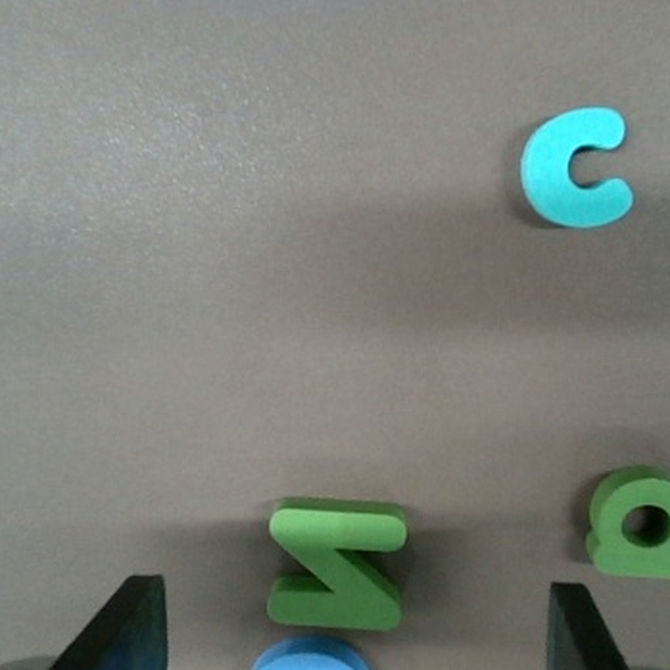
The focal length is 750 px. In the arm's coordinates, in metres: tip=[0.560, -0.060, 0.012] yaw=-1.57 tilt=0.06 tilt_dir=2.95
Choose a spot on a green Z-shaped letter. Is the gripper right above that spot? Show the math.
Green Z-shaped letter: pixel (336, 563)
Going straight down, the gripper lands at: (360, 598)
Offset right in the picture: about -0.006 m
Offset up in the picture: about 0.009 m
Picture right, in the arm's axes = (cos(yaw), sin(yaw)) = (cos(-1.57), sin(-1.57)) = (0.001, -1.000)
Picture up, in the arm's axes = (-sin(yaw), cos(yaw)) = (1.000, 0.001)
Move = offset right * picture right + offset up * picture up = -0.006 * (0.001, -1.000) + 0.009 * (1.000, 0.001) = (0.009, 0.006) m
Goal = tip + move = (0.560, -0.060) + (0.009, 0.006) = (0.569, -0.054) m
Distance to move = sqrt(0.009^2 + 0.006^2) = 0.011 m
Lined up (within 0.02 m)? 0.011 < 0.02, so yes
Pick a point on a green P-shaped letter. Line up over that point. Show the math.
Green P-shaped letter: pixel (655, 528)
Going straight down, the gripper lands at: (360, 598)
Offset right in the picture: about 0.071 m
Offset up in the picture: about 0.014 m
Picture right, in the arm's axes = (cos(yaw), sin(yaw)) = (cos(-1.57), sin(-1.57)) = (0.001, -1.000)
Picture up, in the arm's axes = (-sin(yaw), cos(yaw)) = (1.000, 0.001)
Move = offset right * picture right + offset up * picture up = 0.071 * (0.001, -1.000) + 0.014 * (1.000, 0.001) = (0.014, -0.071) m
Goal = tip + move = (0.560, -0.060) + (0.014, -0.071) = (0.574, -0.131) m
Distance to move = sqrt(0.014^2 + (-0.071)^2) = 0.072 m
Lined up before moving (within 0.02 m)? 0.072 >= 0.02, so no
